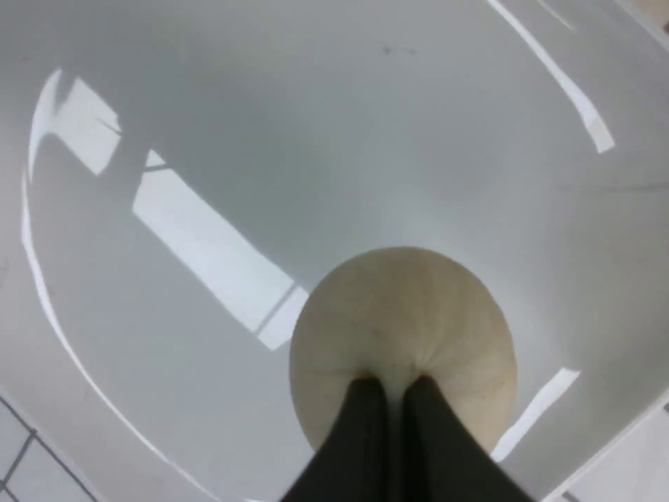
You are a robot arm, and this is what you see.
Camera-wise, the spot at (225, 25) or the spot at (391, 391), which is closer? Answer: The spot at (391, 391)
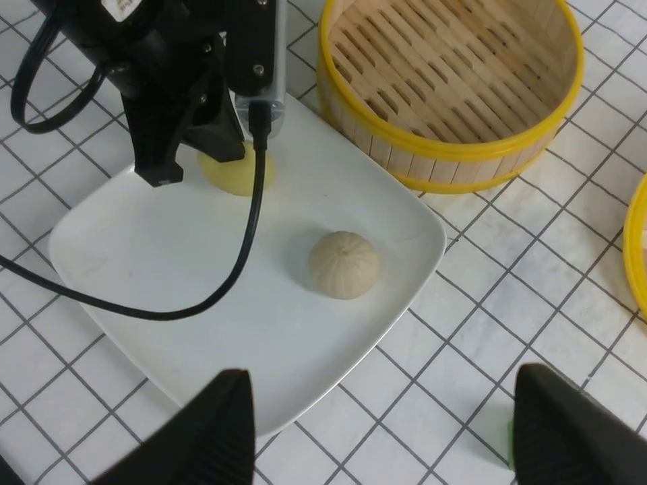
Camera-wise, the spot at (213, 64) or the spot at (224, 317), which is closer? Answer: The spot at (213, 64)
